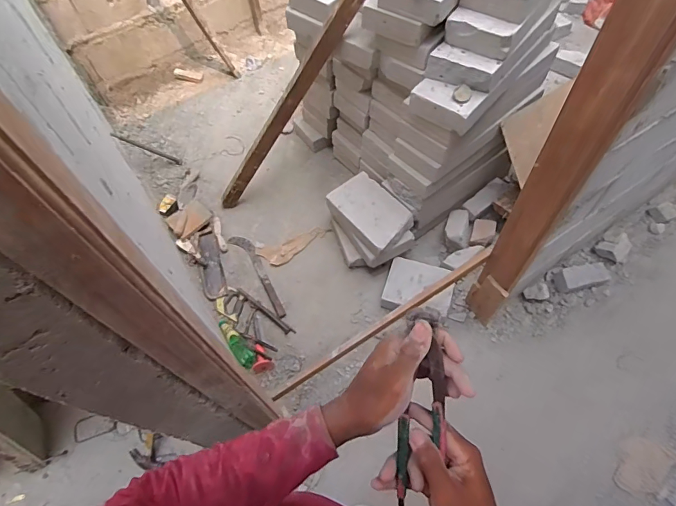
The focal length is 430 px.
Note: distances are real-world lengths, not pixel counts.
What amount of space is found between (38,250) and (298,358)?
138.2 centimetres

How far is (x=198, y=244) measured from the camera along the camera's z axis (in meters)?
1.874

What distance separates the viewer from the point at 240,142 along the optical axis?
7.362ft

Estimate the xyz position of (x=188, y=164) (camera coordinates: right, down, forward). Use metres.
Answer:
(-0.747, -0.442, 2.148)

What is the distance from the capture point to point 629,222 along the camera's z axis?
1781 millimetres

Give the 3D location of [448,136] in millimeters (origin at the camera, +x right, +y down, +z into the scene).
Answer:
(348, -366, 1349)

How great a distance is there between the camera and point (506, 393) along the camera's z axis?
1505 mm

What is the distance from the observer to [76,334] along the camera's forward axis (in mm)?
368

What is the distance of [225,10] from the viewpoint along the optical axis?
248.6 centimetres

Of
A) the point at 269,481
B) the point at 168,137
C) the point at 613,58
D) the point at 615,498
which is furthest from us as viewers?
the point at 168,137

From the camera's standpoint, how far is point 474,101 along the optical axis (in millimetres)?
1279

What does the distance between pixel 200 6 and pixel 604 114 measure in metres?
2.335

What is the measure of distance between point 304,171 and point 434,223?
0.701 metres

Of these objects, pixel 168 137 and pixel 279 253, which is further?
pixel 168 137

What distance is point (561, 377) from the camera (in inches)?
60.55

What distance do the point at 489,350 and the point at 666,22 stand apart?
3.845 ft

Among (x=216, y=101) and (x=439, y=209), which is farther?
(x=216, y=101)

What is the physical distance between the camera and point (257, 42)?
2.627 m

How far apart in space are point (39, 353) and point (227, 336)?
1.301 metres

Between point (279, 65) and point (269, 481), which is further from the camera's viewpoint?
point (279, 65)

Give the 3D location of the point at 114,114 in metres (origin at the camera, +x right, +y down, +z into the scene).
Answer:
(-1.209, -0.748, 2.320)

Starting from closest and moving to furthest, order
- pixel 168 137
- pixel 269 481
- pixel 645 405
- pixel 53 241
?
pixel 53 241
pixel 269 481
pixel 645 405
pixel 168 137

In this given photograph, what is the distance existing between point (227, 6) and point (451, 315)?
2145 millimetres
